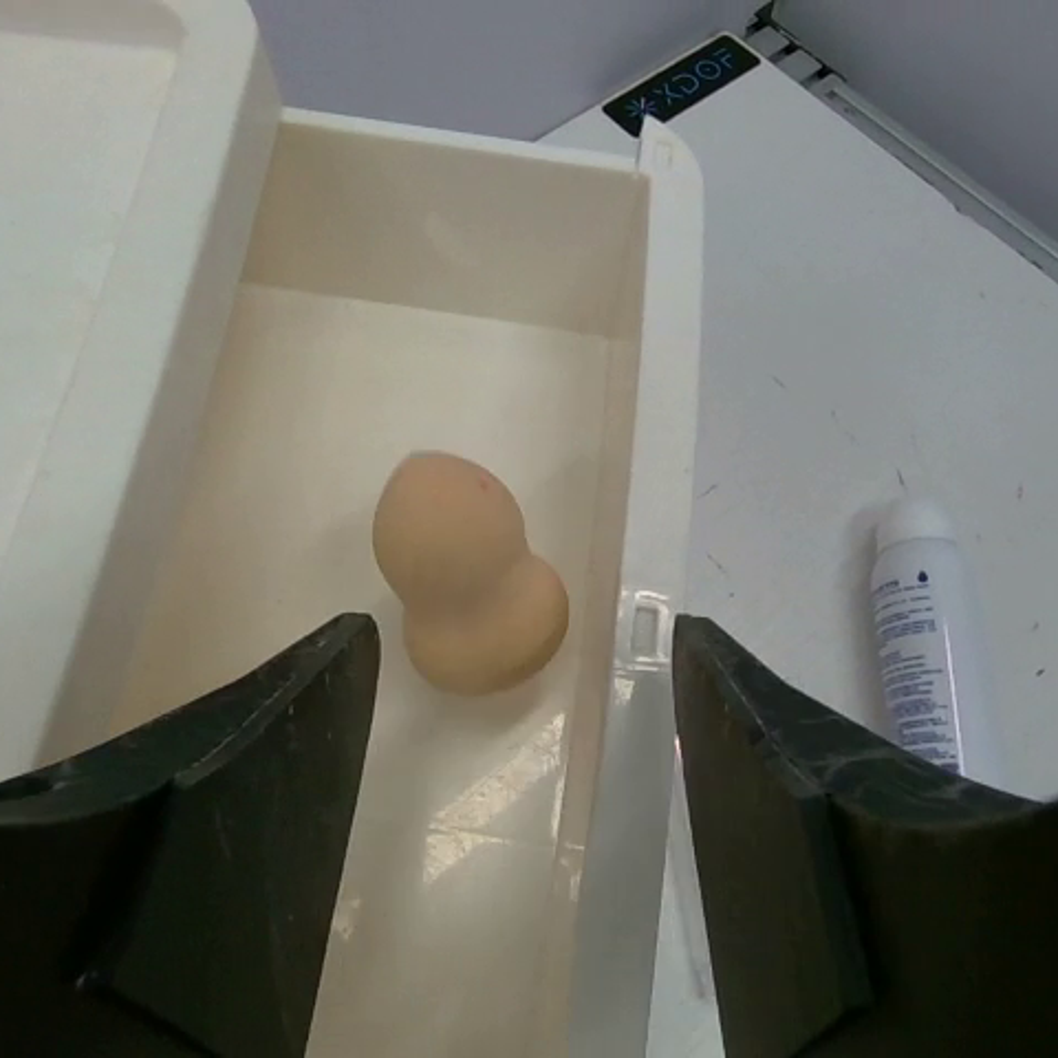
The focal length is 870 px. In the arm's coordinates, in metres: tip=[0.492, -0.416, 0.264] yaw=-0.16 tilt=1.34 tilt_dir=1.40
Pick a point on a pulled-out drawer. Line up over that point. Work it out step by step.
Pulled-out drawer: pixel (671, 397)
Going straight down, the gripper lands at: (519, 716)
Offset right in the picture ≈ 0.030 m
Offset up in the picture ≈ 0.057 m
Picture right, in the arm's axes = (cos(yaw), sin(yaw)) = (cos(-0.16), sin(-0.16)) = (0.987, -0.159)
Picture up, in the arm's axes = (-sin(yaw), cos(yaw)) = (0.159, 0.987)
Move = offset right · picture right + offset up · picture up = 0.030 · (0.987, -0.159) + 0.057 · (0.159, 0.987) = (0.039, 0.051) m
New position = tip + move = (0.492, -0.416) + (0.039, 0.051) = (0.531, -0.365) m
Distance to move = √(0.039² + 0.051²) = 0.064 m
Lined up before moving (within 0.02 m)? 0.064 ≥ 0.02, so no
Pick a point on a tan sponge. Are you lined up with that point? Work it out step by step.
Tan sponge: pixel (455, 563)
Going straight down, the gripper lands at: (519, 716)
Offset right in the picture ≈ -0.014 m
Offset up in the picture ≈ 0.022 m
Picture right, in the arm's axes = (cos(yaw), sin(yaw)) = (cos(-0.16), sin(-0.16)) = (0.987, -0.159)
Picture up, in the arm's axes = (-sin(yaw), cos(yaw)) = (0.159, 0.987)
Move = offset right · picture right + offset up · picture up = -0.014 · (0.987, -0.159) + 0.022 · (0.159, 0.987) = (-0.010, 0.024) m
New position = tip + move = (0.492, -0.416) + (-0.010, 0.024) = (0.482, -0.392) m
Distance to move = √((-0.010)² + 0.024²) = 0.026 m
Lined up (within 0.02 m)? 0.026 ≥ 0.02, so no
